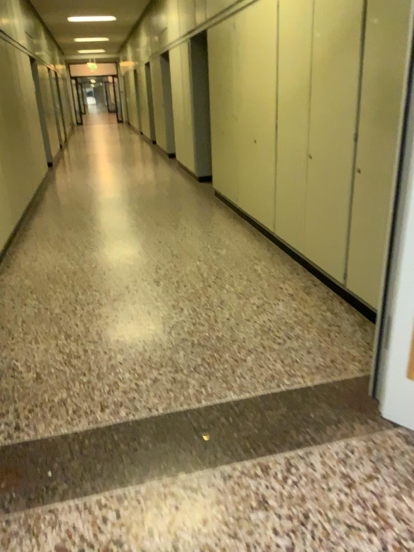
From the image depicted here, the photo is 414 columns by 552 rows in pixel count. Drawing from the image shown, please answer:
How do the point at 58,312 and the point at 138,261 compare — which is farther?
the point at 138,261

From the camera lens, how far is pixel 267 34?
394 centimetres

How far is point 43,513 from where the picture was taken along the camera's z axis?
1.75 metres

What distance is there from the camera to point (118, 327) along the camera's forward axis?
10.3 ft

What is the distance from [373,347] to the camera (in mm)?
2465

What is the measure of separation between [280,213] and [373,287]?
1538 mm

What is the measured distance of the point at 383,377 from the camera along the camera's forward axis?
2139mm

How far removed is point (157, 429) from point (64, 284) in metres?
2.10

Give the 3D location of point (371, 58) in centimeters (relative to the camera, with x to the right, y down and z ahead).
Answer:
(93, -120, 258)

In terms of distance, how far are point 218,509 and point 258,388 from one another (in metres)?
0.78

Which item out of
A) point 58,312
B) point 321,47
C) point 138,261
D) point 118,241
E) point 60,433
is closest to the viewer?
point 60,433

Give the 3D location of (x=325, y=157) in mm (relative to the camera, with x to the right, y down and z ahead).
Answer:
(845, -795, 3217)

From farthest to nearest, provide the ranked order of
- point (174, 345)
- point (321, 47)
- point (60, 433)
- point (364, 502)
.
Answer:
point (321, 47) > point (174, 345) > point (60, 433) > point (364, 502)

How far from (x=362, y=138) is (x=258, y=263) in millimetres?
1641

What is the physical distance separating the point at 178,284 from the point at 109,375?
1302mm

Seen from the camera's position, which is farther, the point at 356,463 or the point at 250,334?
the point at 250,334

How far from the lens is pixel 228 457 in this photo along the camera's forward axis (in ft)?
6.46

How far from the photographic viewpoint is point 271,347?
2.79 meters

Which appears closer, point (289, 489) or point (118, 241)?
point (289, 489)

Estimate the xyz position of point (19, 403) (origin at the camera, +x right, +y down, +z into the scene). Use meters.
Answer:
(-0.98, 0.70, 2.40)

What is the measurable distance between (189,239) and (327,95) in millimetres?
2188

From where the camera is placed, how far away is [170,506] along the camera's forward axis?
68.7 inches

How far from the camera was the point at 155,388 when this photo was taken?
2467 mm
